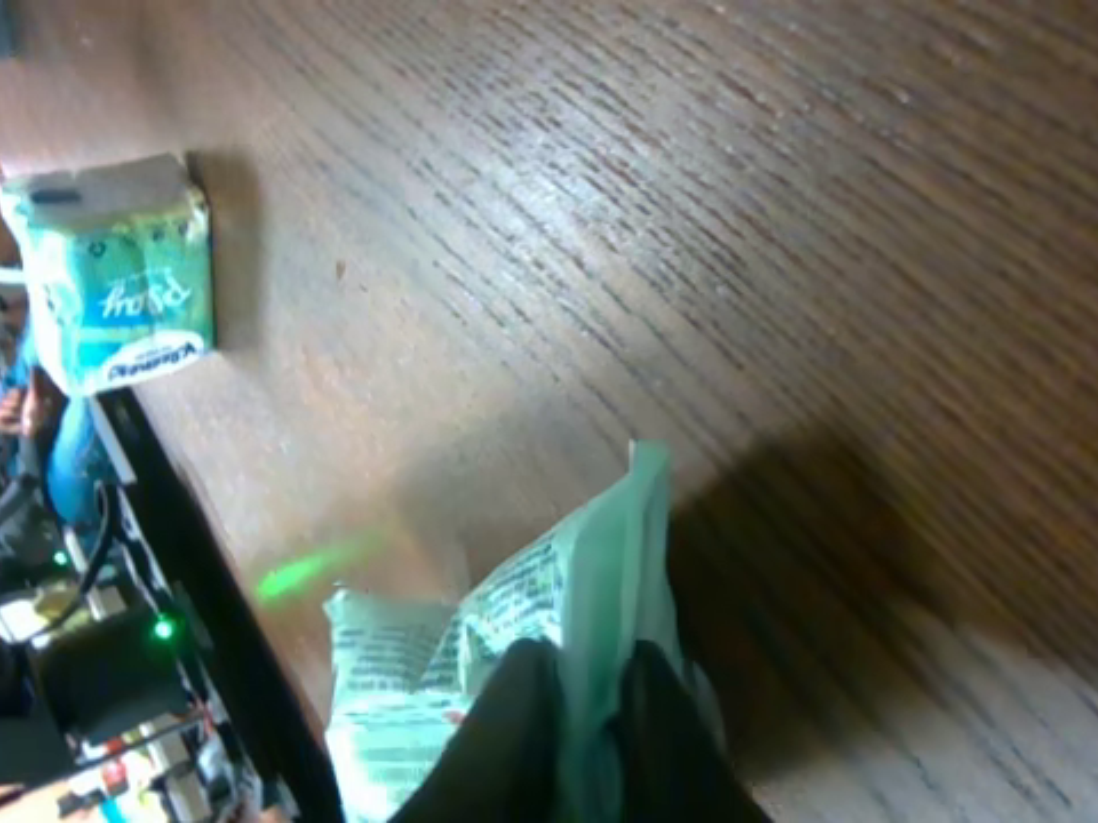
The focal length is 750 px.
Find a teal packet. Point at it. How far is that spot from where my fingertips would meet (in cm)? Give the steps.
Where the fingertips would meet: at (579, 681), depth: about 9.5 cm
Teal packet: at (108, 225), depth: about 21.8 cm
Ahead = object depth - fingertip depth = 21.8 - 9.5 = 12.3 cm
Right of the fingertips: about -14.0 cm
Down from the fingertips: about -8.9 cm
Straight-line distance = sqrt(ahead^2 + right^2 + down^2) = sqrt(12.3^2 + (-14.0)^2 + (-8.9)^2) = 20.7 cm
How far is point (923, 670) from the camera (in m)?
0.087
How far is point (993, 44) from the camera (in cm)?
6.3
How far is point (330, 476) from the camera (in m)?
0.226
